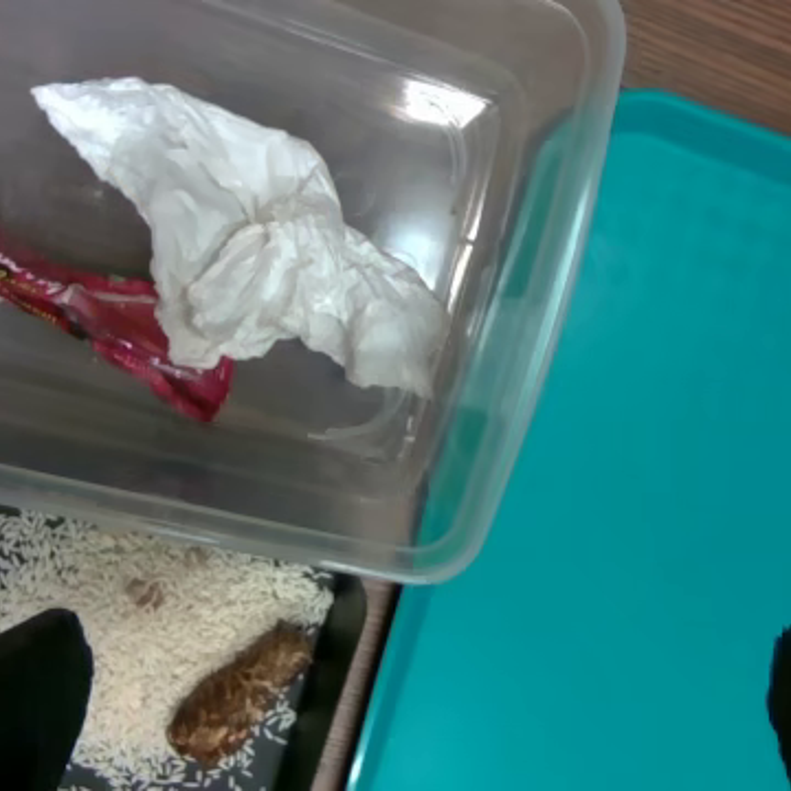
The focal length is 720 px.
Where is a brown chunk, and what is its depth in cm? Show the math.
Pixel: (240, 693)
Edges: (223, 667), (266, 710)
Span in pixels = sqrt((266 - 223)^2 + (710 - 667)^2) = 61 px
Actual span ≈ 2.6 cm
Distance = focal length * actual span / span in pixels = 720 * 2.6 / 61 = 30.7 cm
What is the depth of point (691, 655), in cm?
35.4
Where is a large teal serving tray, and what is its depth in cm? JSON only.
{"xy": [761, 396], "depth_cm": 33.9}
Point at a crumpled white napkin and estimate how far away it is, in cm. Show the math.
Pixel: (266, 251)
Edges: (159, 302), (323, 163)
Span in pixels = sqrt((323 - 159)^2 + (302 - 163)^2) = 215 px
Actual span ≈ 8.1 cm
Distance = focal length * actual span / span in pixels = 720 * 8.1 / 215 = 27.1 cm
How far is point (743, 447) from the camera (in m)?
0.341
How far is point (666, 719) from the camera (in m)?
0.358
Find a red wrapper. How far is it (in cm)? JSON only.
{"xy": [14, 277], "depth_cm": 23.7}
